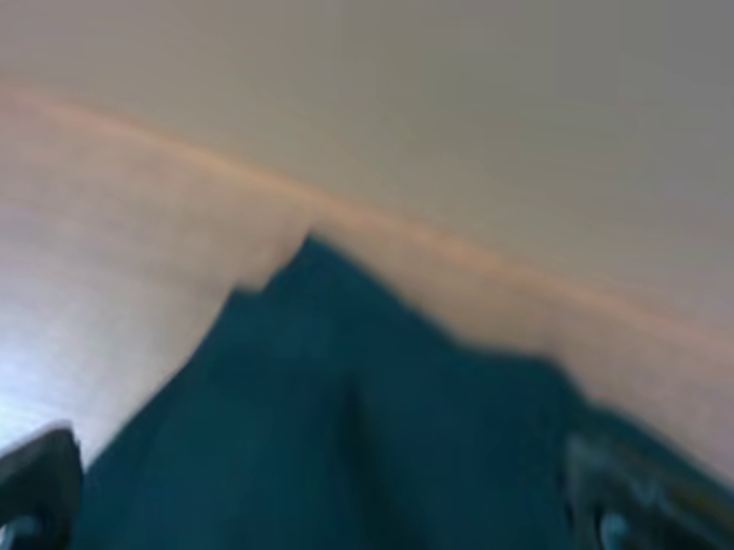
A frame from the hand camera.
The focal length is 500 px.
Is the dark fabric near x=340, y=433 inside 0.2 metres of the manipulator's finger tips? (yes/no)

yes

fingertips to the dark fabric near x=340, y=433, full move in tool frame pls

0.007 metres right / 0.094 metres down / 0.104 metres forward

